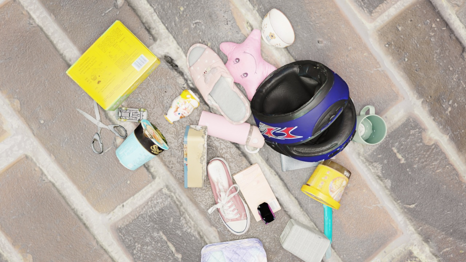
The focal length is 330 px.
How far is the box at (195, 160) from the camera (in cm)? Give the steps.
Opposite edges: (195, 125), (194, 187)
Physical span across the line of sight ≈ 17.6 cm
Apparent span = √((195 - 194)² + (187 - 125)²) = 62 px
Distance from the camera = focal length · physical span / apparent span = 330 · 17.6 / 62 = 93.7 cm
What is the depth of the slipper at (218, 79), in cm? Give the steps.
Opposite edges: (190, 46), (241, 123)
Physical span across the line of sight ≈ 26.1 cm
Apparent span = √((241 - 190)² + (123 - 46)²) = 92 px
Distance from the camera = focal length · physical span / apparent span = 330 · 26.1 / 92 = 93.6 cm
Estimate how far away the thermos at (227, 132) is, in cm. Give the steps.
Opposite edges: (200, 116), (264, 144)
Physical span across the line of sight ≈ 20.5 cm
Apparent span = √((264 - 200)² + (144 - 116)²) = 70 px
Distance from the camera = focal length · physical span / apparent span = 330 · 20.5 / 70 = 96.6 cm
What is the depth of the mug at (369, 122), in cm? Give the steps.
Opposite edges: (369, 105), (369, 144)
Physical span across the line of sight ≈ 11.6 cm
Apparent span = 144 - 105 = 39 px
Distance from the camera = focal length · physical span / apparent span = 330 · 11.6 / 39 = 98.2 cm
